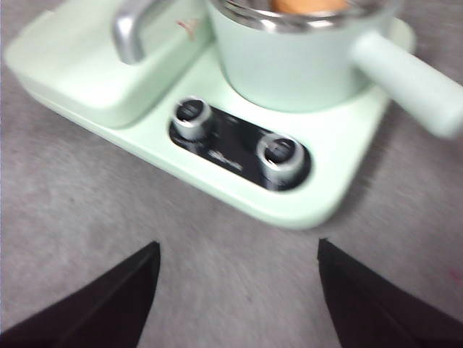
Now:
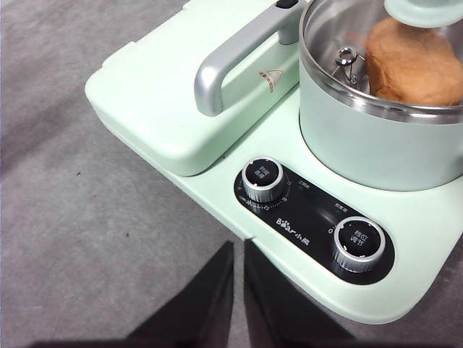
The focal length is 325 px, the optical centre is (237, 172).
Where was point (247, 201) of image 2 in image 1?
[182, 141]
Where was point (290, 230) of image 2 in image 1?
[224, 159]
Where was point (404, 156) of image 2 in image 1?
[309, 73]
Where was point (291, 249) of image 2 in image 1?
[228, 176]
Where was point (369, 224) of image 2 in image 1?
[288, 139]
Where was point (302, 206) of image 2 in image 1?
[231, 138]
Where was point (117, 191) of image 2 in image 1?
[56, 161]
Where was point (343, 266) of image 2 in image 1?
[273, 181]
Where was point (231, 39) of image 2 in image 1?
out of view
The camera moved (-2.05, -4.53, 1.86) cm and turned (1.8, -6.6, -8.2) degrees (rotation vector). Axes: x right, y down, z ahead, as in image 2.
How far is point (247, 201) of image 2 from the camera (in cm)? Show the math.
Same point in image 1: (182, 141)
Lens distortion: small
With the camera's turn undone = (182, 141) rotated by (-1.8, 6.6, 8.2) degrees = (224, 147)
Parallax in y = 147 - 201 = -54 px
Pixels from centre = 147 - 172 = -25 px
Depth = (focal length * move down - pixels from centre * move ahead) / parallax = (325 * (-4.53) - (-25) * 1.86) / (-54) = (-1472.25 - (-46.5)) / (-54) = -1425.75 / (-54) = 26.4 cm
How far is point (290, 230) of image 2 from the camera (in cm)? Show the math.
Same point in image 1: (224, 159)
Lens distortion: small
With the camera's turn undone = (224, 159) rotated by (-1.8, 6.6, 8.2) degrees = (263, 170)
Parallax in y = 170 - 230 = -60 px
Pixels from centre = 170 - 172 = -2 px
Depth = (focal length * move down - pixels from centre * move ahead) / parallax = (325 * (-4.53) - (-2) * 1.86) / (-60) = (-1472.25 - (-3.72)) / (-60) = -1468.53 / (-60) = 24.5 cm
